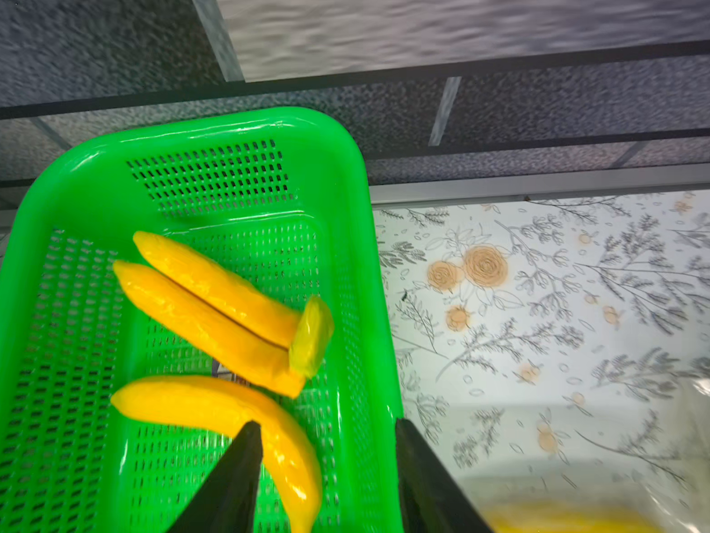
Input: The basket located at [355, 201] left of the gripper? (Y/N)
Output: N.
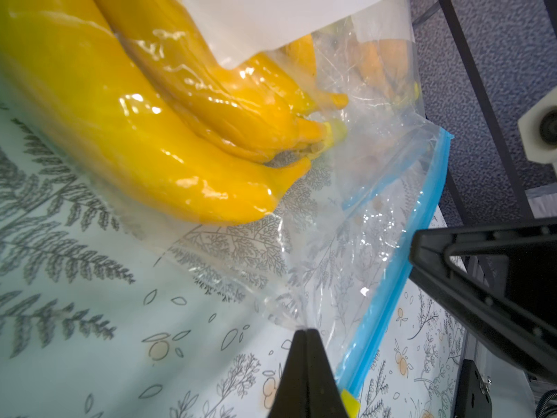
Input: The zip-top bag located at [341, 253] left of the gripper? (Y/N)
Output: N.
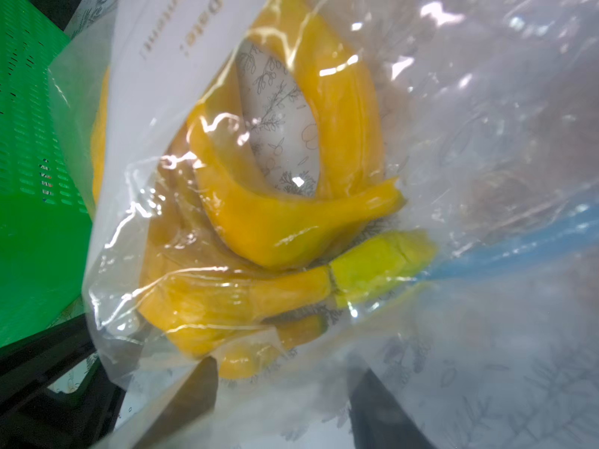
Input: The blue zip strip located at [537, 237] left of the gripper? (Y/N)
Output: N.
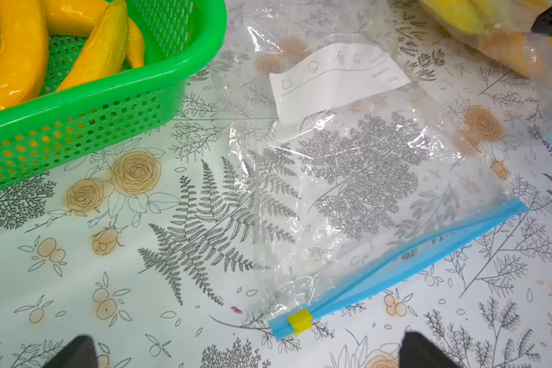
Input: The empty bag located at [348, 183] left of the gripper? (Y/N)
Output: N.
